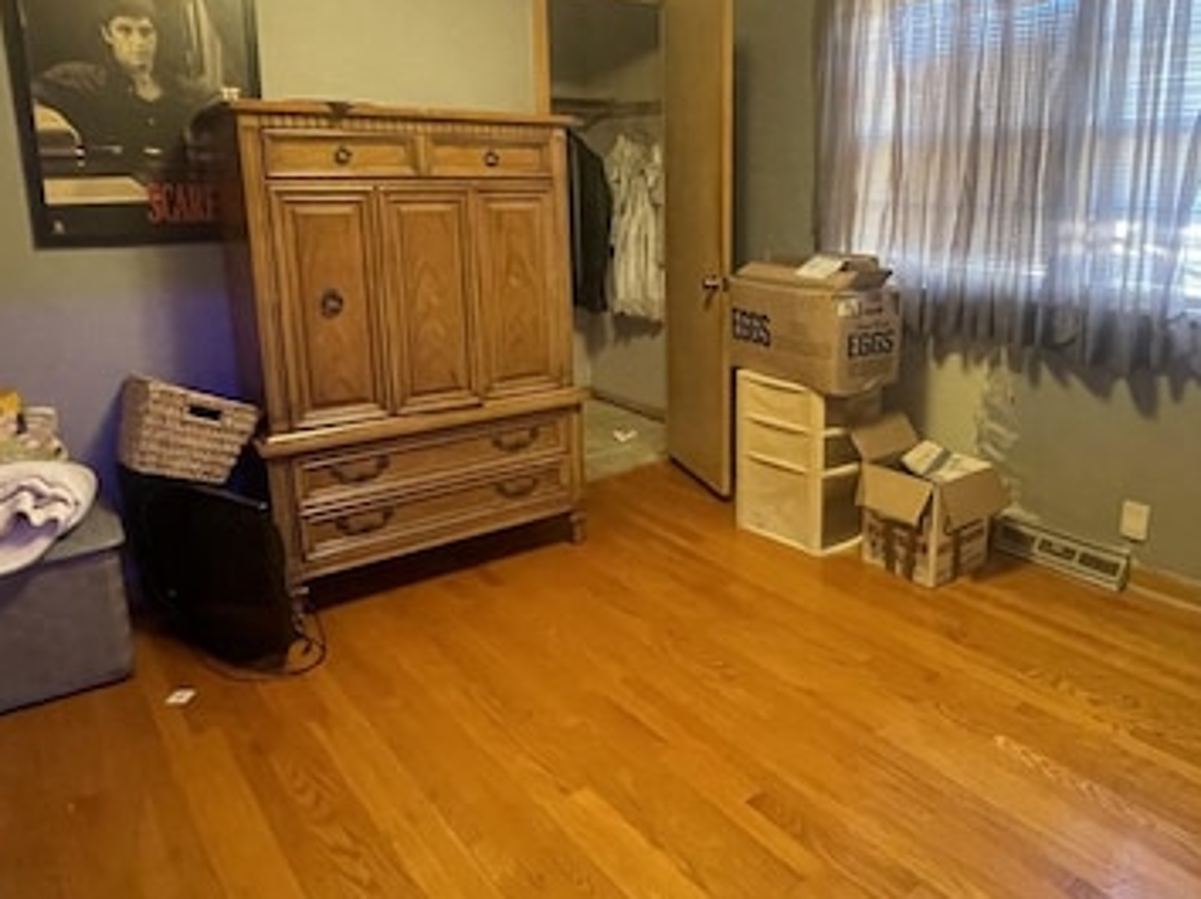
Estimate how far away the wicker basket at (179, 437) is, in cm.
242.2
